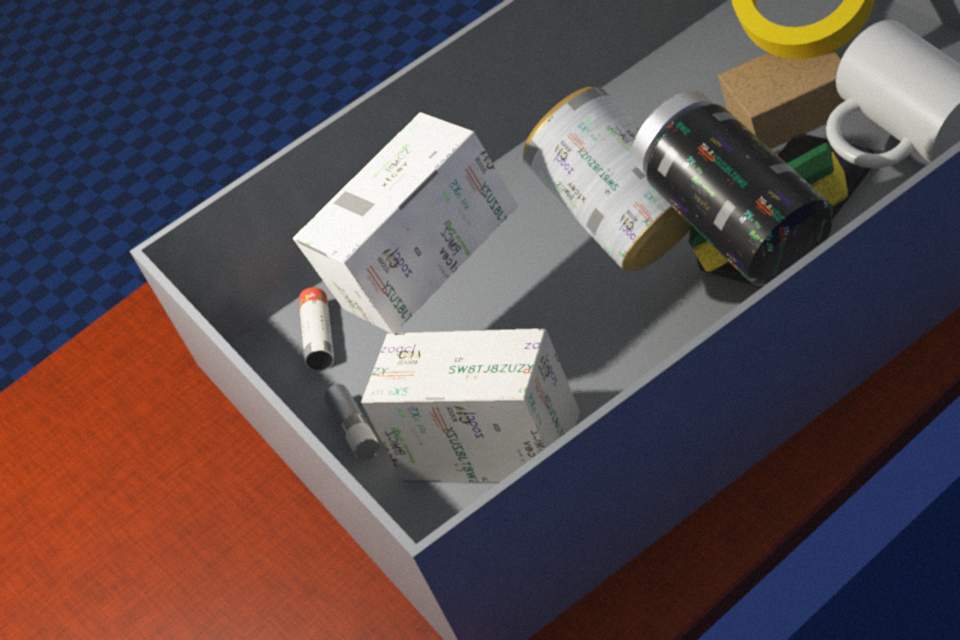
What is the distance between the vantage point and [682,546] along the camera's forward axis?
1.152 meters

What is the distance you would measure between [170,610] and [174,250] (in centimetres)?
26.4

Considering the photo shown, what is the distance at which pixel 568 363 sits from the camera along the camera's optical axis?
1.290 m

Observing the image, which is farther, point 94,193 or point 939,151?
point 94,193

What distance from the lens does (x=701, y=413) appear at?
112.8 cm

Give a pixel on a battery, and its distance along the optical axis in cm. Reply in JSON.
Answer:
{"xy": [351, 422], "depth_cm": 128.9}

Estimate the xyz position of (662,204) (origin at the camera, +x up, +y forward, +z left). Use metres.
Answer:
(0.075, 1.220, -0.119)

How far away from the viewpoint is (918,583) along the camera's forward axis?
55.3 cm

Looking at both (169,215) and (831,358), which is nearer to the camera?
(831,358)

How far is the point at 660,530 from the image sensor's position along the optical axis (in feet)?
3.803

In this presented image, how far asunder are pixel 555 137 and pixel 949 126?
0.267 metres

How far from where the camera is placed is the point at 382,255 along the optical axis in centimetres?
121.3

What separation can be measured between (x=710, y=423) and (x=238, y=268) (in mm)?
417

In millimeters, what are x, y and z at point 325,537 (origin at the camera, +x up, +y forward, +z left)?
(-145, 1250, 103)

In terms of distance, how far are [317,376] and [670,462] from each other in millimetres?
328

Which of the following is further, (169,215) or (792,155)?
(169,215)

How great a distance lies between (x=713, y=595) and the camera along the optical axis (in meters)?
1.119

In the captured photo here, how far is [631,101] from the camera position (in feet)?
4.834
